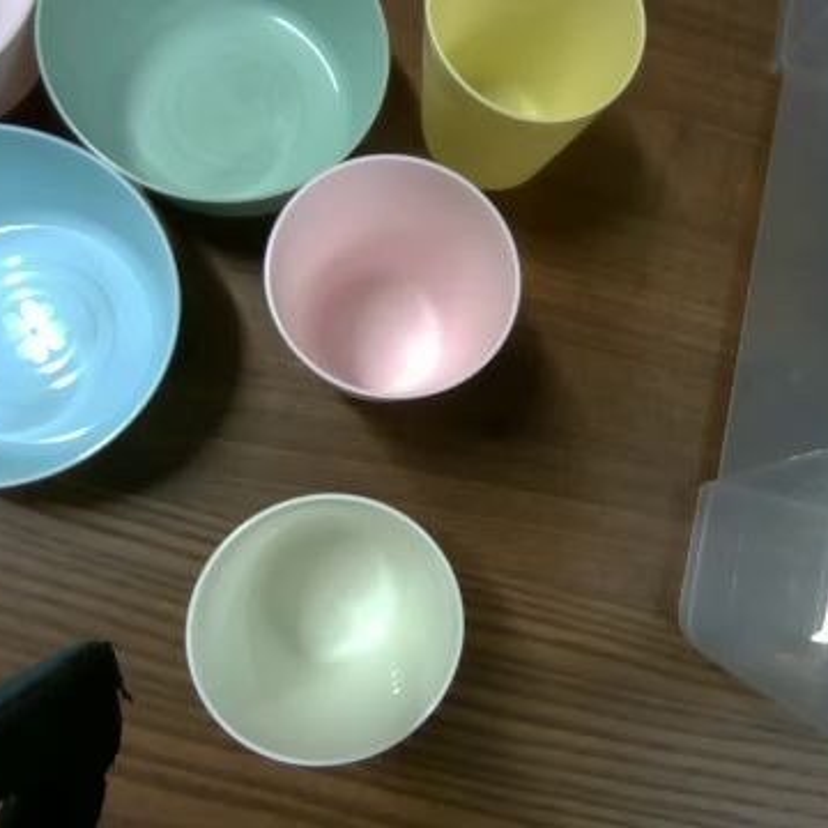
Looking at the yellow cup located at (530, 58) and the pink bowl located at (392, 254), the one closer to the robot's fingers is the pink bowl.
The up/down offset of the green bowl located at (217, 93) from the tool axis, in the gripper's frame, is 6 cm up.
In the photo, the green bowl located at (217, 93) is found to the left of the gripper.
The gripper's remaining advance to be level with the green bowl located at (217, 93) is 26 cm.
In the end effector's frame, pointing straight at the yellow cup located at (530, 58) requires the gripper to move up.
